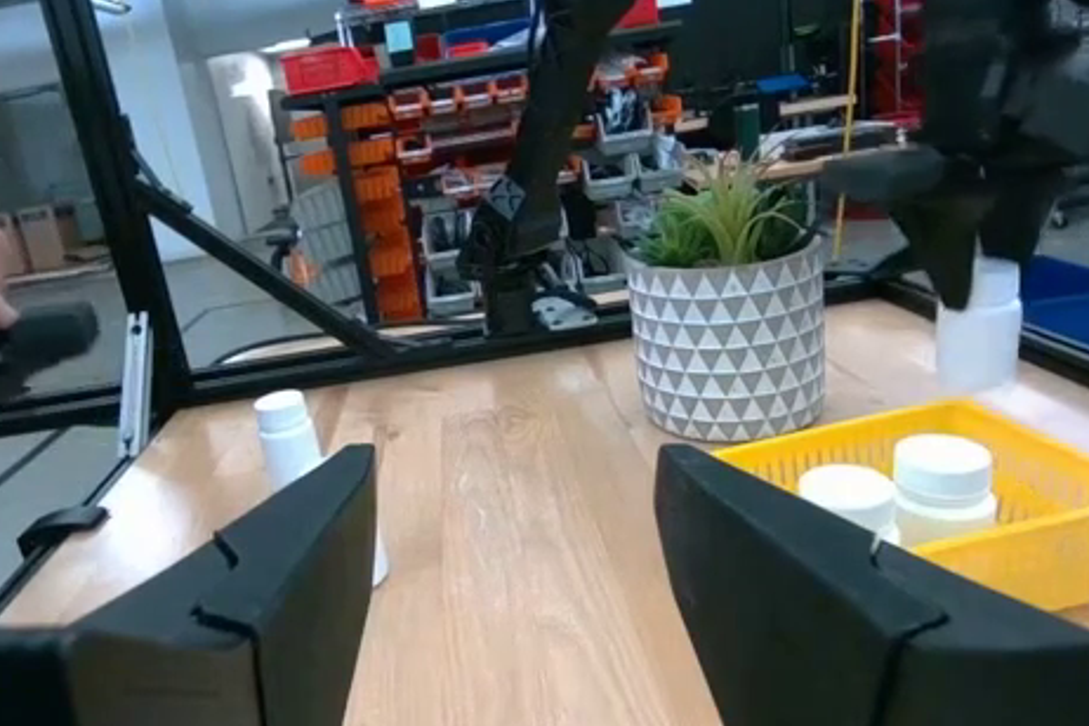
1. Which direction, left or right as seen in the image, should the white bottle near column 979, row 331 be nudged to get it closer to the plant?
Left.
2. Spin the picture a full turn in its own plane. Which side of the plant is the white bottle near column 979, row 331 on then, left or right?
Right.
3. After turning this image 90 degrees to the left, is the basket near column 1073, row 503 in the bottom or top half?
Top.
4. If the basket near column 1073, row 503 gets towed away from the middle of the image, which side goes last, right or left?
Left.
